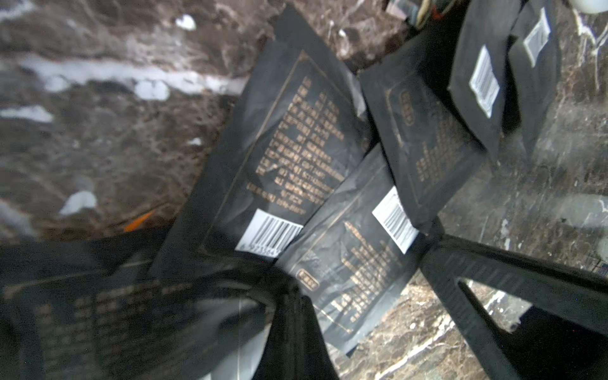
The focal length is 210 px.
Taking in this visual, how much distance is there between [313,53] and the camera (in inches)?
2.87

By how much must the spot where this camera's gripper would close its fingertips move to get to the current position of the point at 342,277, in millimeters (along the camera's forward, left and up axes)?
(1, -20, 11)

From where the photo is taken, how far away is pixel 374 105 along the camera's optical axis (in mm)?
84

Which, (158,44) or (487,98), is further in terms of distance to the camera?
(487,98)

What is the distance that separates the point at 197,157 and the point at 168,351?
0.062m

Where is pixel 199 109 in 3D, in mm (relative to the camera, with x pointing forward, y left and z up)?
(67, 31, 22)

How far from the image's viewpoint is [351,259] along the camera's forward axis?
0.096 meters

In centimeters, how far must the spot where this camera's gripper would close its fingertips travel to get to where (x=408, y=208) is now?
6.7

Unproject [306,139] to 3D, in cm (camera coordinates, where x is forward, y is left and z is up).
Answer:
(7.7, -0.3, 1.5)

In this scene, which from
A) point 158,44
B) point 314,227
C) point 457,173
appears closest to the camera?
point 158,44

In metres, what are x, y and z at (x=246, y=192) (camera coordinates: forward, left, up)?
(0.070, 0.017, -0.002)

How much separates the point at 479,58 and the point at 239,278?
0.129 metres

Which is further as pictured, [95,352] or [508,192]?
[508,192]

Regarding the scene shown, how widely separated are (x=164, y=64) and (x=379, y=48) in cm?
8.2

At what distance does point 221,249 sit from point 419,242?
100 millimetres

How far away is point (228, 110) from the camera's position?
0.071 metres

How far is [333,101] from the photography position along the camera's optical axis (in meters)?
0.078

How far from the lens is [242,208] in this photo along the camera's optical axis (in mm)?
71

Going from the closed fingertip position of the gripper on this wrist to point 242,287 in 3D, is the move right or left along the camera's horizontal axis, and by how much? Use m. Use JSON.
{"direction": "left", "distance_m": 0.022}

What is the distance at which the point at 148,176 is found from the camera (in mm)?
65

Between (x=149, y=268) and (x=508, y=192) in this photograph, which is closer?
(x=149, y=268)

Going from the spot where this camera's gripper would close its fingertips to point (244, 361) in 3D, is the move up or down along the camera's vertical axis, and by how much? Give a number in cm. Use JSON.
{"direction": "down", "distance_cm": 2.0}

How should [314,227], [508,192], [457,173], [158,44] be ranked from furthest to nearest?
[508,192] > [457,173] > [314,227] > [158,44]

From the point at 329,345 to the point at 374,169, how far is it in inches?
3.60

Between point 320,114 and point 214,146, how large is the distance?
3.8cm

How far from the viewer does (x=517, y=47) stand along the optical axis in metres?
0.108

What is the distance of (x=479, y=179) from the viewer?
0.147 m
